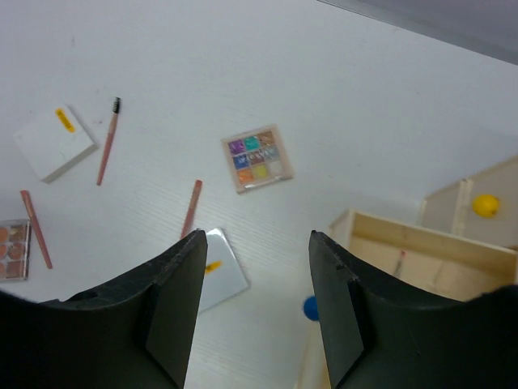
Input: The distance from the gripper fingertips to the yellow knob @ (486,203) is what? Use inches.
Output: approximately 8.5 in
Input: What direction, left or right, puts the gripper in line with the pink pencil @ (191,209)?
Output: left
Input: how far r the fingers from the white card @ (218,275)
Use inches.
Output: approximately 8.7 in
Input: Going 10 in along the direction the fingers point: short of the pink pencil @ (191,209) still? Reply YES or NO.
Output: NO
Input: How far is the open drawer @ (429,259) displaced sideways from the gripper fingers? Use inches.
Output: 6.0 in to the right
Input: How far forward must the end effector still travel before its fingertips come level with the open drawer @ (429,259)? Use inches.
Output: approximately 2.3 in
